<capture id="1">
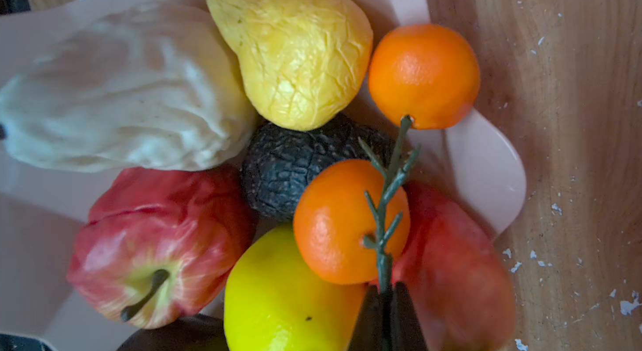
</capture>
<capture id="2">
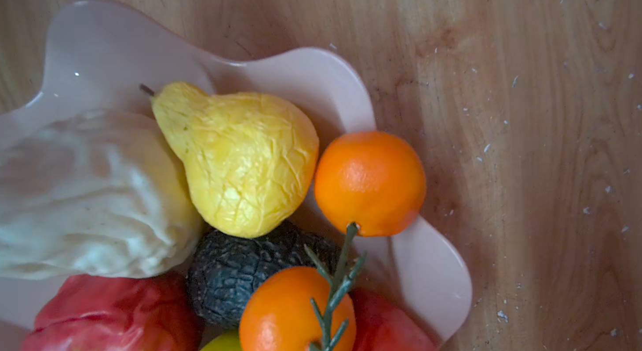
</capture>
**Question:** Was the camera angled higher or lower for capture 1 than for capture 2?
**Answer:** Lower.

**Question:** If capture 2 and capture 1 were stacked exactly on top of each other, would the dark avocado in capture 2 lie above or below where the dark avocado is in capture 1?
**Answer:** Below.

